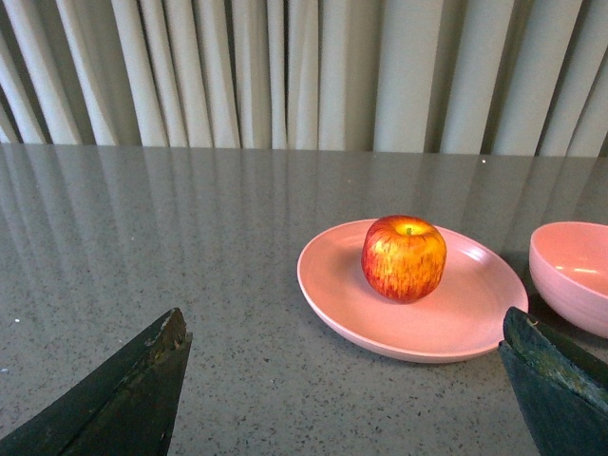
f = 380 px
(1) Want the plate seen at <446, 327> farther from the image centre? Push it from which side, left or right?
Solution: left
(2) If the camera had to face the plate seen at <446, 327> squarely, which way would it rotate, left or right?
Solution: right
